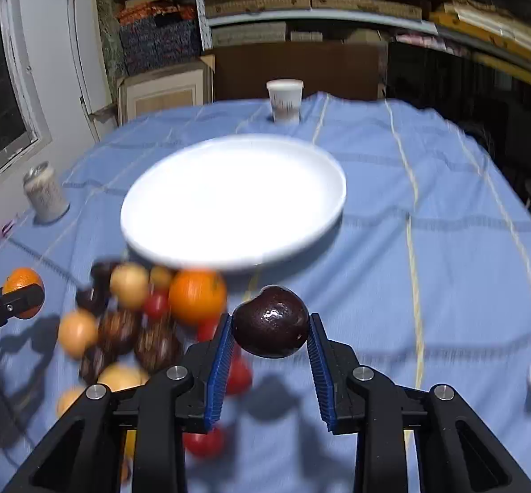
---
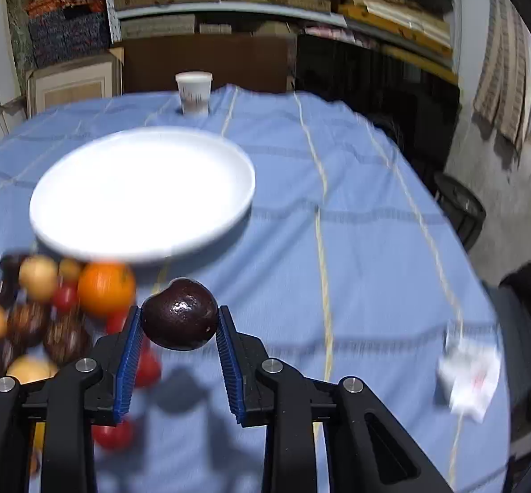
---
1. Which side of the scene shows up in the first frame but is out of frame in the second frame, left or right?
left
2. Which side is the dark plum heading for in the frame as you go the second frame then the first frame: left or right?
right
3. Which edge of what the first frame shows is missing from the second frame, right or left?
left
